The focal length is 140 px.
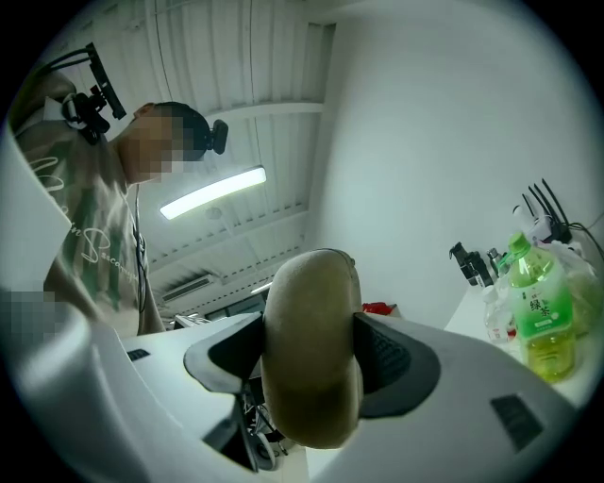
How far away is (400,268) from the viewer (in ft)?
3.852

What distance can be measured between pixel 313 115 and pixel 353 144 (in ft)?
2.484

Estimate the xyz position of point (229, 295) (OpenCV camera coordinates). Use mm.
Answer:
(-2704, 1858, 4620)

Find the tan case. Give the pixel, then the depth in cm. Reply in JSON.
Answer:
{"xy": [311, 322], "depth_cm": 7.6}

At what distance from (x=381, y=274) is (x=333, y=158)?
4.643 feet

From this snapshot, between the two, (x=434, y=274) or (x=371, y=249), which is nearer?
(x=434, y=274)

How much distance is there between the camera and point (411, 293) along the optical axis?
1.115 meters

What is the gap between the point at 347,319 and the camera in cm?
8.2

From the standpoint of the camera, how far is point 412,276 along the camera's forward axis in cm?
106.2

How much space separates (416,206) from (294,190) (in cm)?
187.1

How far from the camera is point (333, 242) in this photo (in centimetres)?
223.9

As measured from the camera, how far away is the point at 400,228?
3.421 feet

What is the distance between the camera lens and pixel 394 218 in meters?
1.068

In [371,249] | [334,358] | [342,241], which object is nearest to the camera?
[334,358]

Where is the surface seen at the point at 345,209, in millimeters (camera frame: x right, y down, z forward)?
(491, -412, 1640)

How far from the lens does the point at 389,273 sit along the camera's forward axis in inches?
52.48

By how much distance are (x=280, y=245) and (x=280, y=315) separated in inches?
142.62

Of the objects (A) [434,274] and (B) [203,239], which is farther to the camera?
(B) [203,239]
